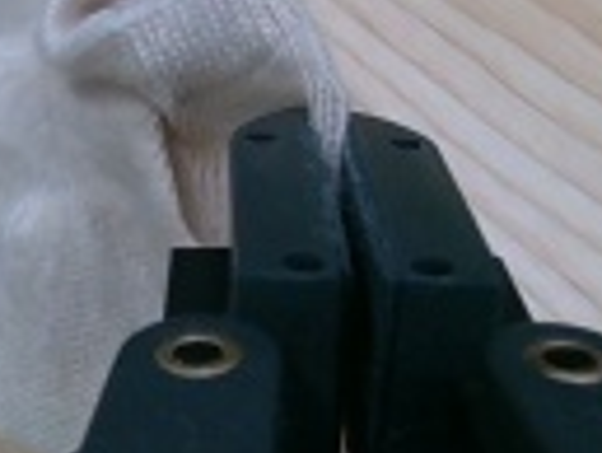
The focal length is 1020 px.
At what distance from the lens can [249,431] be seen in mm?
63

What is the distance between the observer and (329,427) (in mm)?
78

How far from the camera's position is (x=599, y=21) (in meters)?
0.195

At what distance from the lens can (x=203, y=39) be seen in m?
0.115

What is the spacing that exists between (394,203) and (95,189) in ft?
0.160

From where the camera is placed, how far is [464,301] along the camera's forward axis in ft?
0.250

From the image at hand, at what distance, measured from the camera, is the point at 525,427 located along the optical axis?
0.214 ft

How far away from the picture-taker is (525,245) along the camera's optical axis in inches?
6.56

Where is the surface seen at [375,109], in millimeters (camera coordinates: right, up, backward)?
(13, 21, -181)

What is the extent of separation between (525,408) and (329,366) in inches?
0.65

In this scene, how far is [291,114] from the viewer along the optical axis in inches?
4.40

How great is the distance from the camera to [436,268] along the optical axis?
0.259 ft

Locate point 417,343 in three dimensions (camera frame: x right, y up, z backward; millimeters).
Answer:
(9, -9, -77)

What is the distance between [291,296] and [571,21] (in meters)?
0.137

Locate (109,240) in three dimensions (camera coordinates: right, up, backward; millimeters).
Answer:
(-23, -2, -122)

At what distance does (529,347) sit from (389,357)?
0.034 ft

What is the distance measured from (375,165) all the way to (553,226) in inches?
3.25
